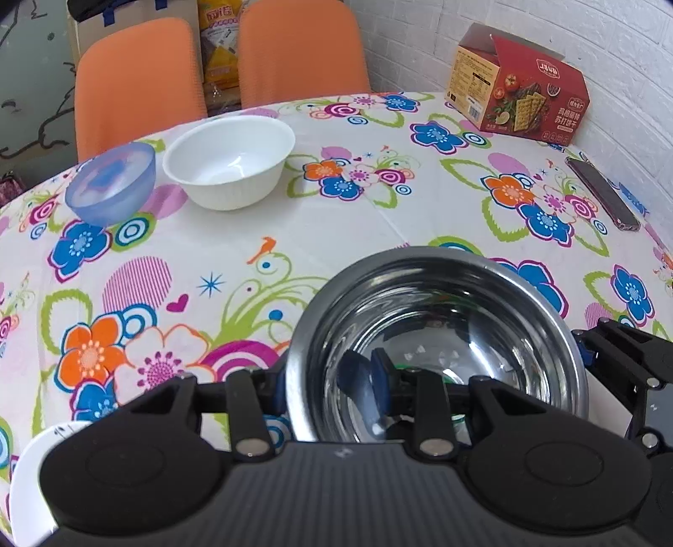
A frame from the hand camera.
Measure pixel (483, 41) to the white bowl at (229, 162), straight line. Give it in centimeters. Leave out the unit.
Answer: 44.0
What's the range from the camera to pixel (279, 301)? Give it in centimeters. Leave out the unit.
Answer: 20.5
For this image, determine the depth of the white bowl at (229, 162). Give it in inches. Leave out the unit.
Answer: 11.2
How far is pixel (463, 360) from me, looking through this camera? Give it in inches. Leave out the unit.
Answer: 6.4
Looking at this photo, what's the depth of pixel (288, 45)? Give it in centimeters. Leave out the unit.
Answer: 65.3
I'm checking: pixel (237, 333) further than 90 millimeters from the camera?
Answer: yes
